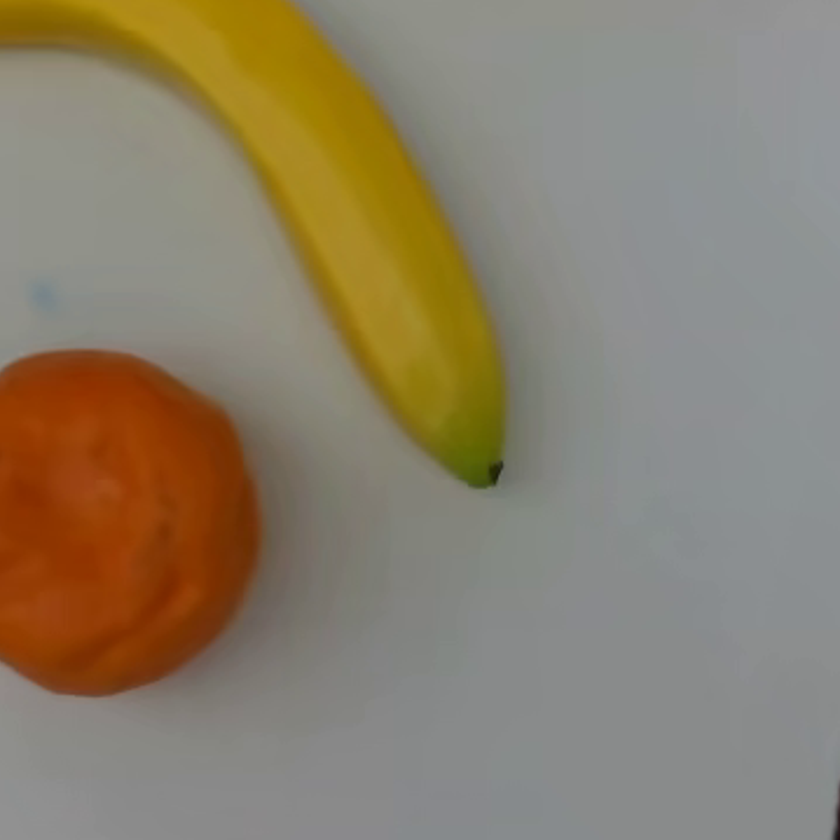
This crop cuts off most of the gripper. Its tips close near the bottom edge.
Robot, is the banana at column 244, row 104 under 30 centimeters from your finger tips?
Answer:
Yep
